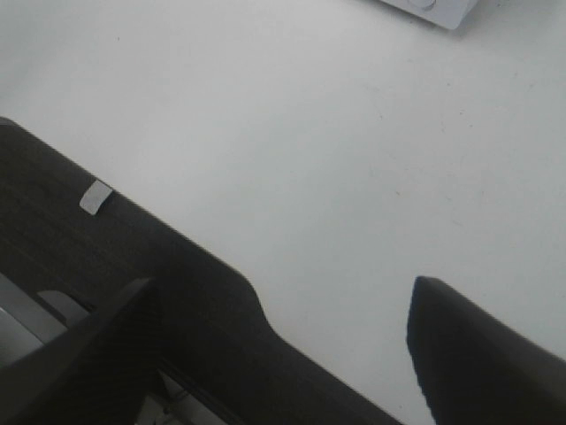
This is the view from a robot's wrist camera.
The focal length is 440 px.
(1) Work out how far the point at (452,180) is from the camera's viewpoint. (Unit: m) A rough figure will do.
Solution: 0.40m
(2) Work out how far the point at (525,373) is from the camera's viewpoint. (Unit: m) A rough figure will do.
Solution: 0.07m
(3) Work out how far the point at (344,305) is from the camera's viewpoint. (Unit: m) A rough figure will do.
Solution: 0.37m
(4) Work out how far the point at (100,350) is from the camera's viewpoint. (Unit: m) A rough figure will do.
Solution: 0.08m
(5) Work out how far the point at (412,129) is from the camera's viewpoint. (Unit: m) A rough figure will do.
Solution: 0.42m
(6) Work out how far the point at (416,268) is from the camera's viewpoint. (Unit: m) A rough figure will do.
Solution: 0.37m
